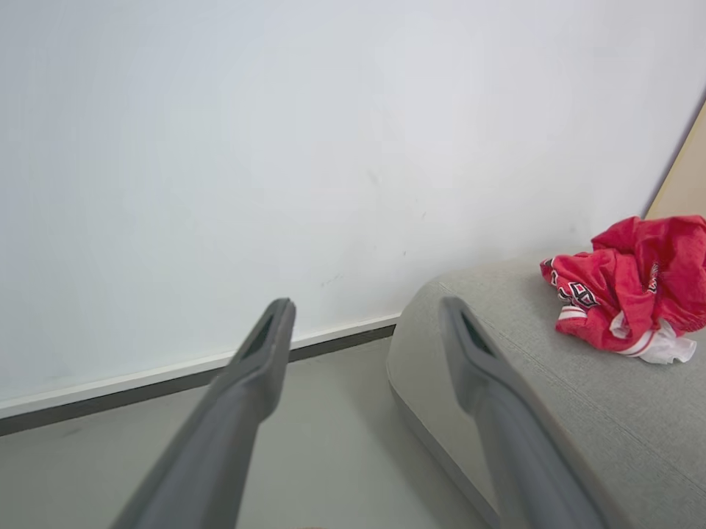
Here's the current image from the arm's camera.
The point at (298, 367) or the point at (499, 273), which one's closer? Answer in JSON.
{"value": "point at (499, 273)"}

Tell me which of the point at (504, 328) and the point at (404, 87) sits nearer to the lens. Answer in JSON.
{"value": "point at (504, 328)"}

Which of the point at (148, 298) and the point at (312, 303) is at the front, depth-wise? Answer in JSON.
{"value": "point at (148, 298)"}

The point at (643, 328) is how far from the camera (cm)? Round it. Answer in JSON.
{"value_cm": 42}

